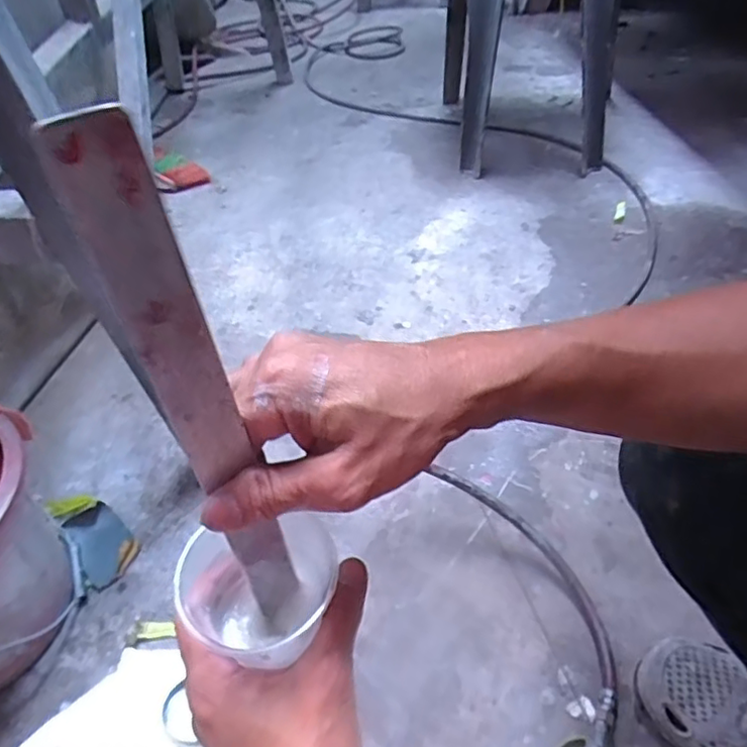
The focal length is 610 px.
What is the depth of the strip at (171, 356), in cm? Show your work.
Edge pixels: (66, 113), (279, 616)
Actual size ≈ 22.2 cm
Size in the image = √((279 - 66)² + (616 - 113)²) = 546 px
Distance from the camera = focal length · actual size / size in the image = 610 · 22.2 / 546 = 24.8 cm
